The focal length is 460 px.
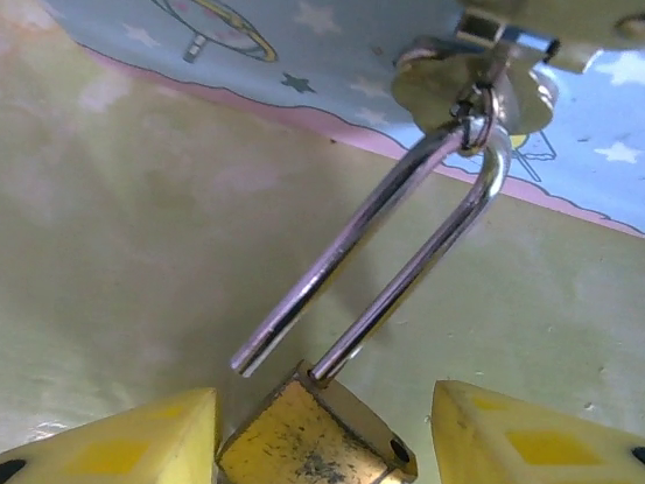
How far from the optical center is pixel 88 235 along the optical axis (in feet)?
0.330

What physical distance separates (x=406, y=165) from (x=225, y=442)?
0.233 feet

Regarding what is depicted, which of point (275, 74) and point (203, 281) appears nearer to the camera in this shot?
point (275, 74)

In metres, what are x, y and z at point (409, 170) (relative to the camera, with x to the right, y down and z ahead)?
(0.013, -0.010, 0.066)

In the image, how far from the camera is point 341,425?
82 millimetres

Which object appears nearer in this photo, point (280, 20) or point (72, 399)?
point (280, 20)

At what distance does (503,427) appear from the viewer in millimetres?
72

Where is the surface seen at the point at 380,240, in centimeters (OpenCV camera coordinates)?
(1.3, 0.0, 10.4)

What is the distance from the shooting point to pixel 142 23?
0.076m

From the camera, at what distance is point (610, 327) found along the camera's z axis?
0.105m

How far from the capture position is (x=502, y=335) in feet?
0.340

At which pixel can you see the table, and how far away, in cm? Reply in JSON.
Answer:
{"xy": [82, 240], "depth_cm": 10.0}

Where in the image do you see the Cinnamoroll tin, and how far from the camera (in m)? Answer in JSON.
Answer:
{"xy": [293, 19], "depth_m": 0.061}

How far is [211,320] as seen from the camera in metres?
0.100

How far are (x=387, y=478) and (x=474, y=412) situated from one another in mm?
21

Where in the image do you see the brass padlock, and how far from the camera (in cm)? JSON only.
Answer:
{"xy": [310, 446], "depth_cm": 8.3}

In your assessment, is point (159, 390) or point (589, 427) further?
point (159, 390)

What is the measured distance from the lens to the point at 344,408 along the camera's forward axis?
0.087 metres

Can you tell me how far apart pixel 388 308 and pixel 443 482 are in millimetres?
36

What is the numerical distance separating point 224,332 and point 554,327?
75mm
